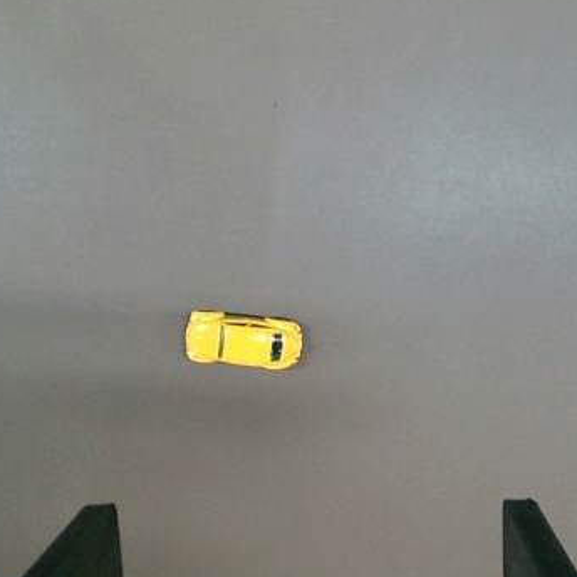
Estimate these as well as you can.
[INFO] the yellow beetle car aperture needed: 1.7 inches
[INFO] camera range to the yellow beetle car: 22.4 inches
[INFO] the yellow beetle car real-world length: 4.0 inches
